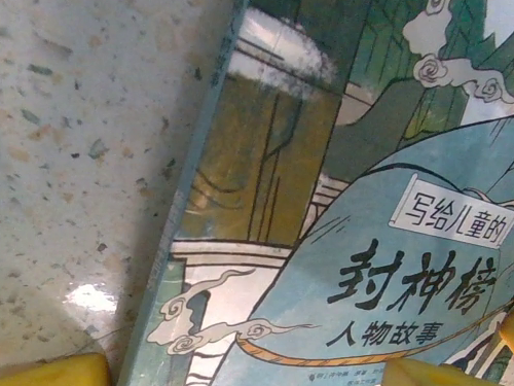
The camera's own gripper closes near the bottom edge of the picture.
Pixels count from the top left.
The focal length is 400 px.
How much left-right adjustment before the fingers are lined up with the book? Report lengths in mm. 29 mm right.
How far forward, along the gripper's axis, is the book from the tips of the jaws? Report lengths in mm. 20 mm.
